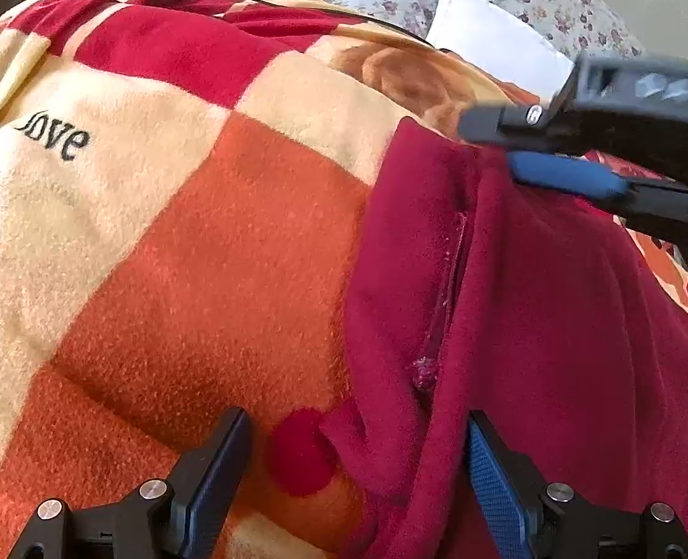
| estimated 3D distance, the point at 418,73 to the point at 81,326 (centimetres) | 28.1 |
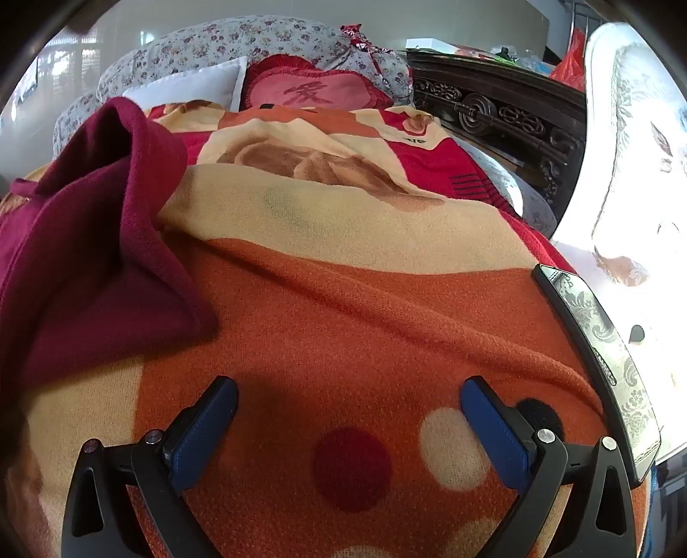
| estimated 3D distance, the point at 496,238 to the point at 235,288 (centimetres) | 17.8 |
